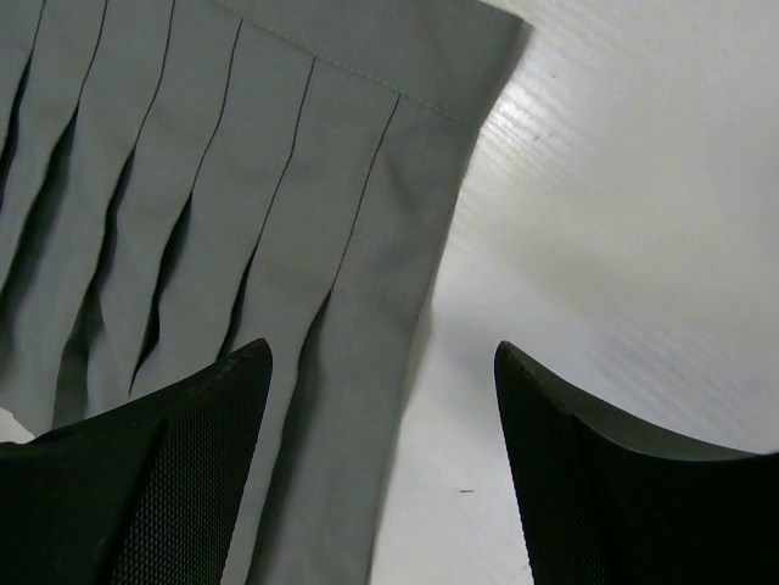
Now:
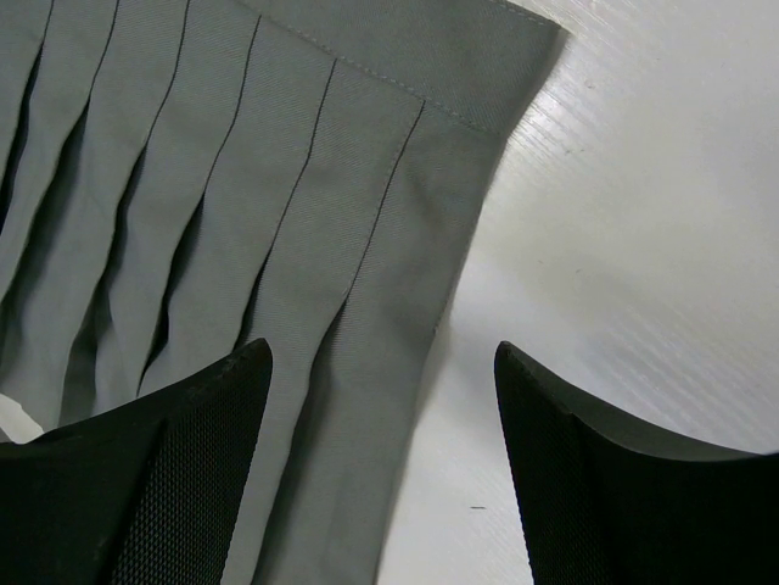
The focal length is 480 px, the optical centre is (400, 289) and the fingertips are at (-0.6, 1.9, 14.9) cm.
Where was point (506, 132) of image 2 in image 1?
[477, 122]
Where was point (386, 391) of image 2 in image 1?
[373, 380]
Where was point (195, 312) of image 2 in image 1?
[185, 312]
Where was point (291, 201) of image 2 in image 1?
[276, 196]
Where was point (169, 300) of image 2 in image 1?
[159, 300]
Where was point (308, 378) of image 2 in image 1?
[296, 370]
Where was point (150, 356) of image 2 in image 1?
[140, 358]
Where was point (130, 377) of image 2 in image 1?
[122, 380]
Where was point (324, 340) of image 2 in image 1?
[310, 332]
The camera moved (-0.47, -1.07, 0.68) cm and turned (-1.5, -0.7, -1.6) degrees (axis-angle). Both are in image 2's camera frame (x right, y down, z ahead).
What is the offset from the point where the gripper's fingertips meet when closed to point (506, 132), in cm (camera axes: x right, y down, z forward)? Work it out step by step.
In image 1: (477, 122)
Lens distortion: small
Without the rotation = (477, 122) rotated by (1.5, 0.7, 1.6) degrees = (489, 110)
Disparity in y = 110 − 132 = -22 px
Pixels from centre = 110 − 289 = -179 px
Depth = (focal length × move down − pixels from centre × move ahead) ÷ disparity = (480 × (-1.07) − (-179) × 0.68) ÷ (-22) = (-513.6 − (-121.72)) ÷ (-22) = -391.88 ÷ (-22) = 17.8 cm
Right of the camera = (x − centre x) × depth ÷ focal length = (506 − 400) × 17.8 ÷ 480 = 3.9 cm
Down from the camera = (y − centre y) × depth ÷ focal length = (132 − 289) × 17.8 ÷ 480 = -5.8 cm
From the fingertips = (right, down, depth) − fingertips = (3.9, -5.8, 17.8) − (-0.6, 1.9, 14.9) = (4.5, -7.7, 2.9) cm
Between the fingers? no
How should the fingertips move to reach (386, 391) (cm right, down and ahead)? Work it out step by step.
In image 1: (373, 380)
Lens distortion: small
Without the rotation = (373, 380) rotated by (1.5, 0.7, 1.6) degrees = (377, 366)
Disparity in y = 366 − 391 = -25 px
Pixels from centre = 366 − 289 = 77 px
Depth = (focal length × move down − pixels from centre × move ahead) ÷ disparity = (480 × (-1.07) − 77 × 0.68) ÷ (-25) = (-513.6 − 52.36) ÷ (-25) = -565.96 ÷ (-25) = 22.6 cm
Right of the camera = (x − centre x) × depth ÷ focal length = (386 − 400) × 22.6 ÷ 480 = -0.7 cm
Down from the camera = (y − centre y) × depth ÷ focal length = (391 − 289) × 22.6 ÷ 480 = 4.8 cm
From the fingertips = (right, down, depth) − fingertips = (-0.7, 4.8, 22.6) − (-0.6, 1.9, 14.9) = (-0.1, 2.9, 7.7) cm
Between the fingers? no
